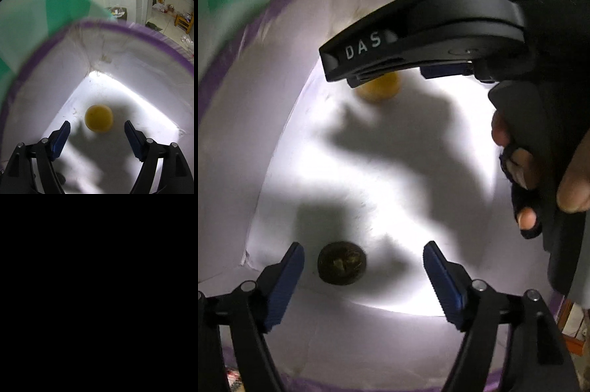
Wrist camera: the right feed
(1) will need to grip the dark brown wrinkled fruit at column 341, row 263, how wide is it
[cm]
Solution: About 4.2cm.
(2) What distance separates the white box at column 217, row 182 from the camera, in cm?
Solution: That's 9.9cm.
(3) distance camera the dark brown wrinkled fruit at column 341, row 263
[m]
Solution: The depth is 0.163m.
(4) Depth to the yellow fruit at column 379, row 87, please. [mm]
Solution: Around 157mm.
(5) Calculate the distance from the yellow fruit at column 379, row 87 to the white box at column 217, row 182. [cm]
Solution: Around 14.3cm.
